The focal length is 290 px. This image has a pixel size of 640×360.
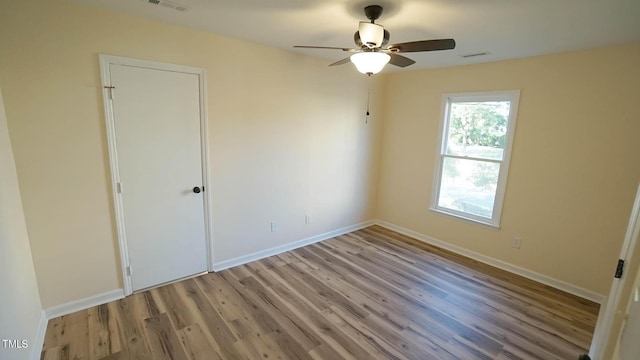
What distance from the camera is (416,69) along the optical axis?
414 centimetres

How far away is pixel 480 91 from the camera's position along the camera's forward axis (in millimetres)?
3586

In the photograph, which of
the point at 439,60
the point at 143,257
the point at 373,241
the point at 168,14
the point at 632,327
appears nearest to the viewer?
the point at 632,327

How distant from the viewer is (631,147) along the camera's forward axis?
8.78 feet

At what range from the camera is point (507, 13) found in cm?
205

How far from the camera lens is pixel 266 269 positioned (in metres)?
3.39

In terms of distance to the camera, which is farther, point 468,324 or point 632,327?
point 468,324

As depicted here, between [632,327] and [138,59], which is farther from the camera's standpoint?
[138,59]

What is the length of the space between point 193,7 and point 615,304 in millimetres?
3057

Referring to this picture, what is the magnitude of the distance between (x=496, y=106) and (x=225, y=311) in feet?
12.3

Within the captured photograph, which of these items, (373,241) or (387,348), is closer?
(387,348)

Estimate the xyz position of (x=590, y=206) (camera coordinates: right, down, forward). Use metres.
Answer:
(2.72, 0.27, 2.93)

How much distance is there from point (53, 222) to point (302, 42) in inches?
108

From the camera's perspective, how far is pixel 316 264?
3559mm

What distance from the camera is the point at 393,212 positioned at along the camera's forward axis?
4.77 meters

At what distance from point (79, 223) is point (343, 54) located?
125 inches

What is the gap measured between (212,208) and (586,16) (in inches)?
140

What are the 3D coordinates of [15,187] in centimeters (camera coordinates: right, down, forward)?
(-217, 5, 208)

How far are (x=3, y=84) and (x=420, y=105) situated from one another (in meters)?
4.29

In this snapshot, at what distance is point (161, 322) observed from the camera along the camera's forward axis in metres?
2.44

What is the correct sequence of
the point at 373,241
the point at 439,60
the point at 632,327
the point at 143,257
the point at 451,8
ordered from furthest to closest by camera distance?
the point at 373,241, the point at 439,60, the point at 143,257, the point at 451,8, the point at 632,327

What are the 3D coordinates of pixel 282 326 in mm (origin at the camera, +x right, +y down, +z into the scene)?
(-316, 1236, 2453)

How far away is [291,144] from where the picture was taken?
145 inches
